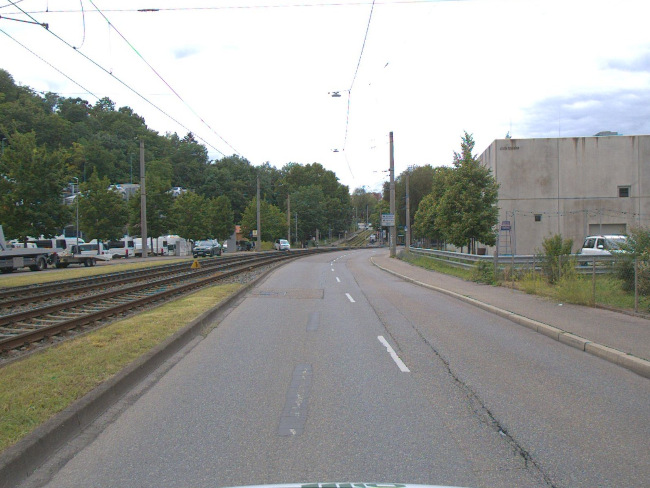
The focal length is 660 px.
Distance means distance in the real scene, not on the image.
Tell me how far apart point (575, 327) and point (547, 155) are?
105ft

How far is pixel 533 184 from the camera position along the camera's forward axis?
41.9m

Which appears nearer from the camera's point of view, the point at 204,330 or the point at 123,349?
the point at 123,349

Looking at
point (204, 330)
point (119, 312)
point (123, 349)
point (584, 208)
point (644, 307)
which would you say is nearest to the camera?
point (123, 349)

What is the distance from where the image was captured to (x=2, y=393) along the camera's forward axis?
597 centimetres

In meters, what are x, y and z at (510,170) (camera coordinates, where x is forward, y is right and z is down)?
(42.05, 11.88, -4.47)

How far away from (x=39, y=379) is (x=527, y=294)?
14.5 metres

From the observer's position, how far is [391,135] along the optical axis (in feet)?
200

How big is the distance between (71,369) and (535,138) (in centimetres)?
3920

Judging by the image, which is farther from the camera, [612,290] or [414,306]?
[612,290]

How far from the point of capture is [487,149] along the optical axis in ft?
151

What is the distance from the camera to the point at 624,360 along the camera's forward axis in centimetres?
890

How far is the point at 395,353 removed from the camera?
9.29 m

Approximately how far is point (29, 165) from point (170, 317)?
39.9 metres

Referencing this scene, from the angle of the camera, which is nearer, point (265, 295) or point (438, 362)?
point (438, 362)

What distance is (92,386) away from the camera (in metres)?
6.20

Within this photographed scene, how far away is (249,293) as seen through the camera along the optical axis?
19046 mm

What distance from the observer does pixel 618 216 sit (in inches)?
1625

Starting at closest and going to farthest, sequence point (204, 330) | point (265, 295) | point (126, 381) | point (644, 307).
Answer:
point (126, 381)
point (204, 330)
point (644, 307)
point (265, 295)

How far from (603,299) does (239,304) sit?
929cm

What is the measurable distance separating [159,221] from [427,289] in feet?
171

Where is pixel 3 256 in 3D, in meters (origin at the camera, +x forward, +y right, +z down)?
(33.75, -16.59, 0.60)

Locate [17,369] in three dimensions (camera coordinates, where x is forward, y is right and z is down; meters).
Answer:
(7.21, -3.39, 1.31)
